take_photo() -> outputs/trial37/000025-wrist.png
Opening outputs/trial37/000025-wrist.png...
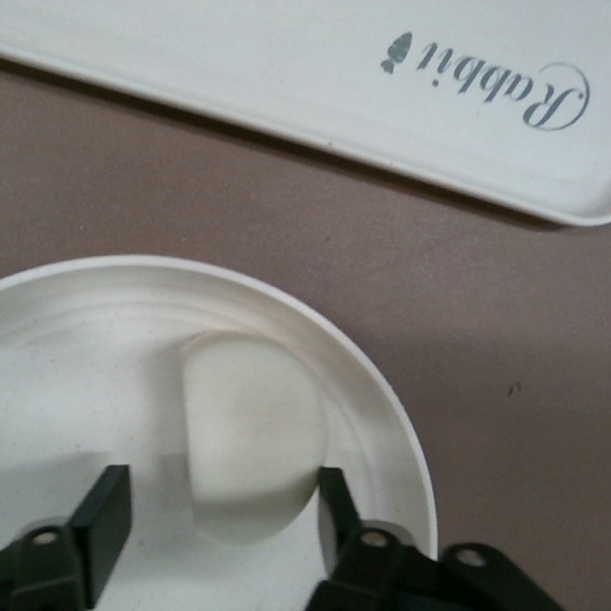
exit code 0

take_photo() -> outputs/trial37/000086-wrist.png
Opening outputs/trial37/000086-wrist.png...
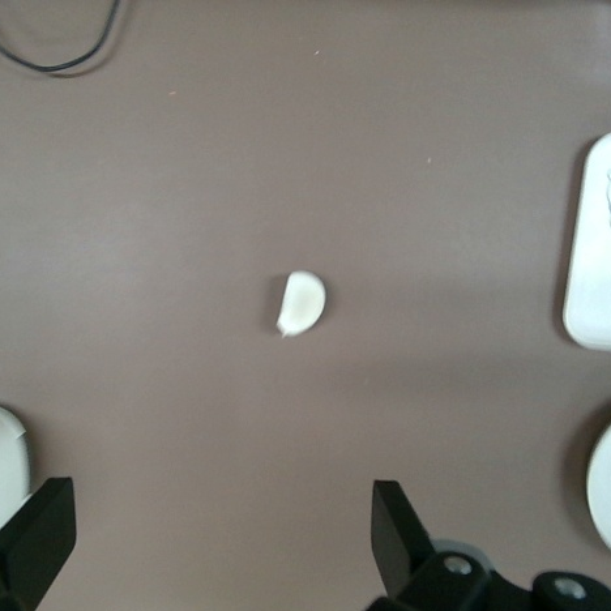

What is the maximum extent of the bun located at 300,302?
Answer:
Based on the photo, the length of the bun located at 300,302 is estimated at 6.6 cm.
